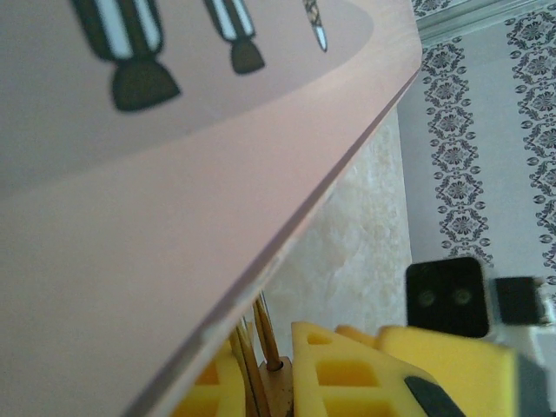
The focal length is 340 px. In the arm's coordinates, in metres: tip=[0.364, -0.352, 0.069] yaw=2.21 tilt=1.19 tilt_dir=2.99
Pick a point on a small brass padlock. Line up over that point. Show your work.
Small brass padlock: at (283, 386)
Where the gripper would land: (144, 327)
Gap right in the picture ≈ -0.006 m (measured in the arm's xy plane; from this camera angle, the point appears right of the landing spot)
Gap up in the picture ≈ -0.010 m
Picture right, in the arm's axes = (cos(yaw), sin(yaw)) = (cos(2.21), sin(2.21)) = (-0.597, 0.803)
Picture up, in the arm's axes = (-sin(yaw), cos(yaw)) = (-0.803, -0.597)
Move = gap right * picture right + gap up * picture up = -0.006 * (-0.597, 0.803) + (-0.010) * (-0.803, -0.597) = (0.012, 0.001) m
Target = tip + move = (0.364, -0.352) + (0.012, 0.001) = (0.376, -0.351) m
Length of the move = sqrt(0.012^2 + 0.001^2) = 0.012 m
Lined up before the move (within 0.02 m)? 0.012 < 0.02, so yes
